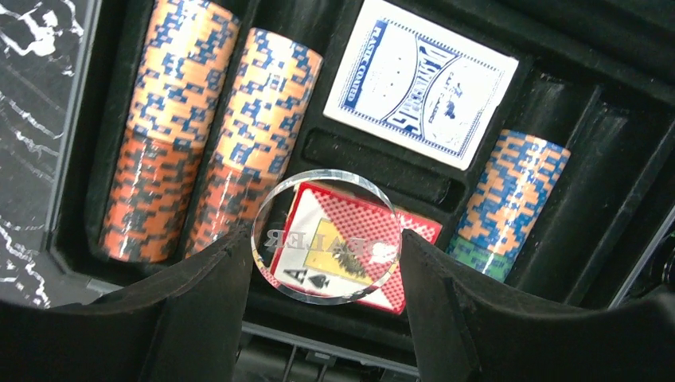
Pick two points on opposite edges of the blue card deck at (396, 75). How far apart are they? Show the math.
True size ≈ 9.1 cm
Endpoints: (343, 54), (493, 114)
Apparent size = √((493 - 343)² + (114 - 54)²) = 162 px
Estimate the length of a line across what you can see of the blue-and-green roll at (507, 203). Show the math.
True size ≈ 3.6 cm
Endpoints: (476, 188), (537, 217)
Apparent size = √((537 - 476)² + (217 - 188)²) = 68 px
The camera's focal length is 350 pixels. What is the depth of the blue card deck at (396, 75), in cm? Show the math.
Depth = focal length · true size / apparent size = 350 · 9.1 / 162 = 19.7 cm
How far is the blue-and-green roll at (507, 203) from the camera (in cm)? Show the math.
Depth = focal length · true size / apparent size = 350 · 3.6 / 68 = 18.5 cm
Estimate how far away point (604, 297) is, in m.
0.210
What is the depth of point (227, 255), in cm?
11.0
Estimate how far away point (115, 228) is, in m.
0.176
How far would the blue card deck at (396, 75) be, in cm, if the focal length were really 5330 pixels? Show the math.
Depth = focal length · true size / apparent size = 5330 · 9.1 / 162 = 299.4 cm
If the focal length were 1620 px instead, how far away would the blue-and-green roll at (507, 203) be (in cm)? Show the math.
Depth = focal length · true size / apparent size = 1620 · 3.6 / 68 = 85.8 cm
